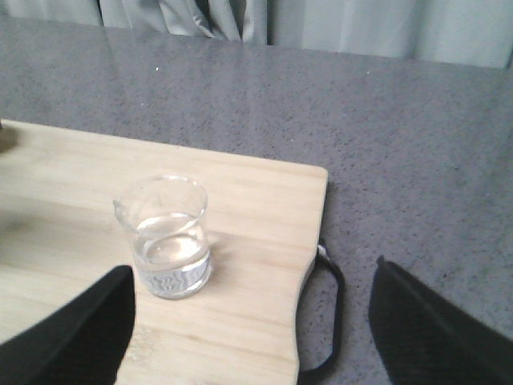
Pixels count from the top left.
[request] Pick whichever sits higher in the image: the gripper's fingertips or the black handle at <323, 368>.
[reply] the gripper's fingertips
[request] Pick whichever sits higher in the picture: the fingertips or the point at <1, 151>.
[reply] the point at <1, 151>
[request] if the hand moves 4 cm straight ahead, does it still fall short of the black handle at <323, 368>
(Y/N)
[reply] Y
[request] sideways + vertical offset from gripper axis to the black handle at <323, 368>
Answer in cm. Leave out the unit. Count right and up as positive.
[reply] 3.4, -9.4
